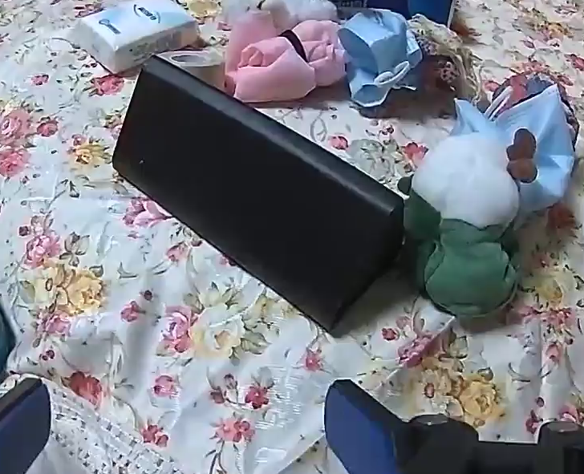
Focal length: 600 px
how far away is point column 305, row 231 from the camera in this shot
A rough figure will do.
273 millimeters

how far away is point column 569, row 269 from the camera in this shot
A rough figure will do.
314 millimeters

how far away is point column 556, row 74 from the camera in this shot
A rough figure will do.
451 millimeters

